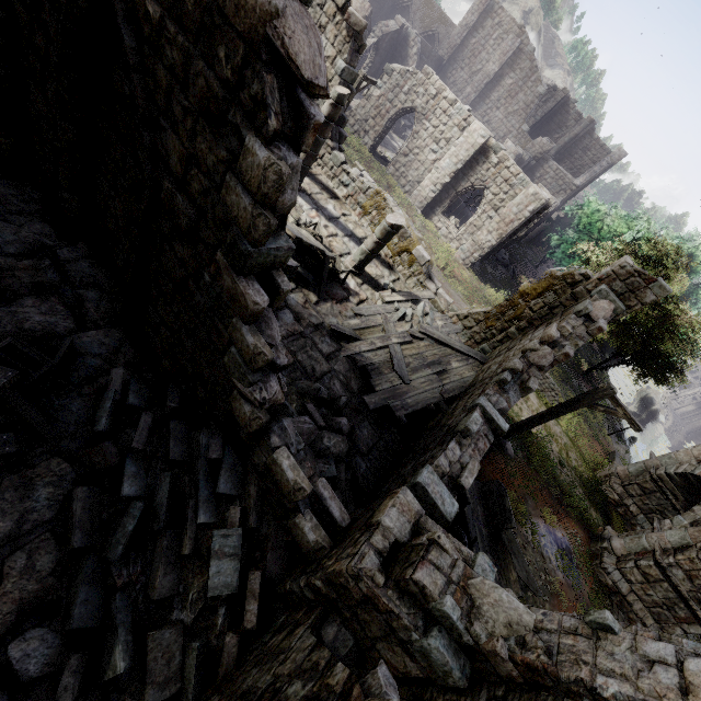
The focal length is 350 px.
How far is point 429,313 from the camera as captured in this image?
11.5 meters

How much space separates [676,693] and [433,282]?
38.8ft

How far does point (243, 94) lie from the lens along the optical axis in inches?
119

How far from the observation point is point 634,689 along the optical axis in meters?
2.64

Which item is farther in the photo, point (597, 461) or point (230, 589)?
point (597, 461)

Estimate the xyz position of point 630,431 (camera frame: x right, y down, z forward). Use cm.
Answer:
(2812, 809, 3522)

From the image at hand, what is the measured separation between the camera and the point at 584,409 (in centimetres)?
2234

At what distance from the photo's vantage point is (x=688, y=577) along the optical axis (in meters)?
11.6

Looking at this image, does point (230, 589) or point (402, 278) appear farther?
point (402, 278)

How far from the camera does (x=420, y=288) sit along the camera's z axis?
13.0 metres

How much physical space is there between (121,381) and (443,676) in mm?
5552

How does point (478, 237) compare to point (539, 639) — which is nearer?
point (539, 639)

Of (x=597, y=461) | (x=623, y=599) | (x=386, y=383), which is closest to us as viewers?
(x=386, y=383)

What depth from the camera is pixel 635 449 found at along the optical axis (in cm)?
3350

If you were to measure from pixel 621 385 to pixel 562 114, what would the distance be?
38229mm

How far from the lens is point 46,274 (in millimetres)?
5707

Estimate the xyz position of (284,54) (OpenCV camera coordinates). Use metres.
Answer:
(-0.53, -2.36, 2.79)

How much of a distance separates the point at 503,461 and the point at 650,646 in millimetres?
11205

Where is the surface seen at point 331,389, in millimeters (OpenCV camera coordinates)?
(-445, 902, 8133)

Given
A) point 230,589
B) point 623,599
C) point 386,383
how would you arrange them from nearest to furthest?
point 230,589 < point 386,383 < point 623,599

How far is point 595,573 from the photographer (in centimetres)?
1305

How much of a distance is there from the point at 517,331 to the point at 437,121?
17254mm

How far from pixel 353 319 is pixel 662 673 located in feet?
27.6
